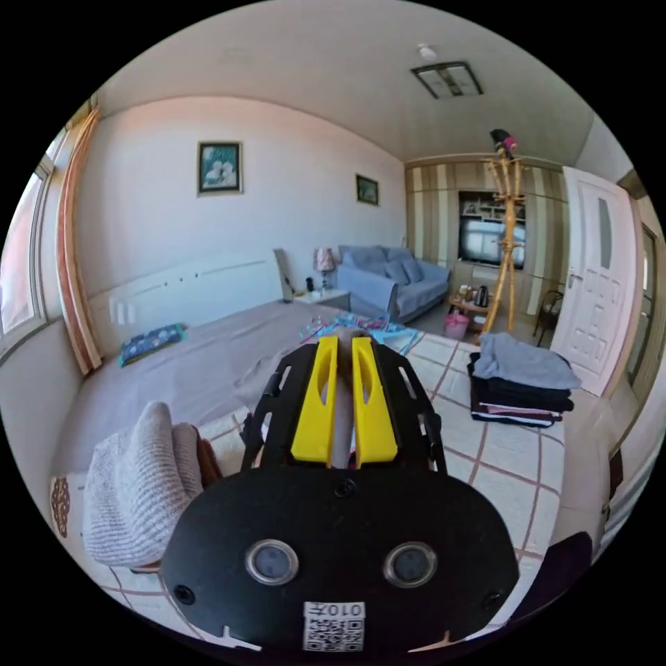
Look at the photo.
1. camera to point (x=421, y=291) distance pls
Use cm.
279.5 centimeters
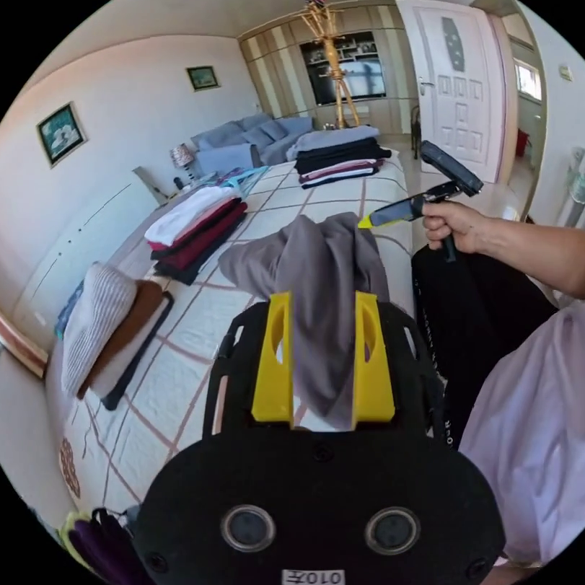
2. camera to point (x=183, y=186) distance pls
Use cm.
245.6 centimeters
